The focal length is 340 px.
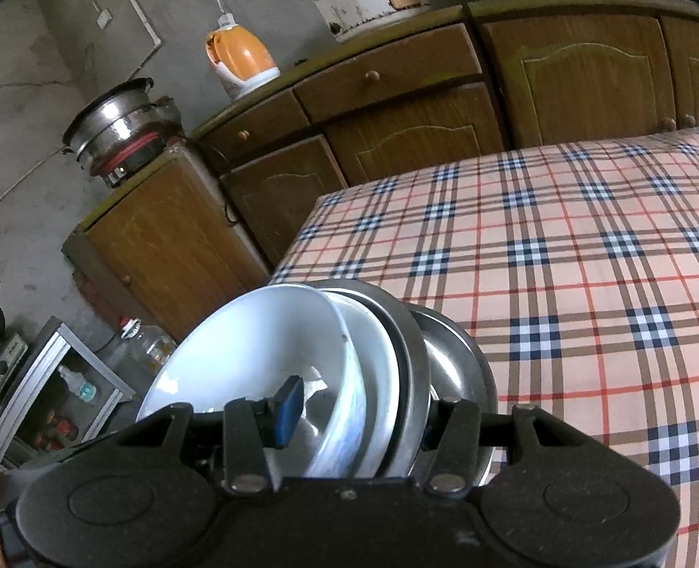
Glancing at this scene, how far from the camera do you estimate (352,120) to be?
26.03 inches

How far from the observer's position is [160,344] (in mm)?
1010

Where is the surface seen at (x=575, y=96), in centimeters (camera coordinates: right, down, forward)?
(41.0, -34.9, 44.7)

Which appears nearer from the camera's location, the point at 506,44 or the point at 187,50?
the point at 506,44

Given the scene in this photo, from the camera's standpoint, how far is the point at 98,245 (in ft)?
2.697

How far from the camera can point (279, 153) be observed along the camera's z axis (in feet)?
2.532

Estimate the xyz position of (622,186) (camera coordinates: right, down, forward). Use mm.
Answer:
(322, -122, 293)

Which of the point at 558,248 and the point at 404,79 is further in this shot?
the point at 404,79

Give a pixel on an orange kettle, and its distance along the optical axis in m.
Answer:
[239,61], 0.723 m

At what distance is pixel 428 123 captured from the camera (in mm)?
615

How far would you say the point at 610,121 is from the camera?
1.446ft

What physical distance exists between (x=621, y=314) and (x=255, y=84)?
3.018 ft

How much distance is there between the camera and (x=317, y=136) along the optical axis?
708 millimetres

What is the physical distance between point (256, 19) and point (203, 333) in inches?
50.75

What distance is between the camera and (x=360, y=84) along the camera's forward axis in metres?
0.578

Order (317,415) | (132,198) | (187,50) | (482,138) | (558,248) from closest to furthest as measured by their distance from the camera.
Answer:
(317,415), (558,248), (482,138), (132,198), (187,50)

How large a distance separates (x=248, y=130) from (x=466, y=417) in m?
0.828

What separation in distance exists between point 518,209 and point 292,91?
536 mm
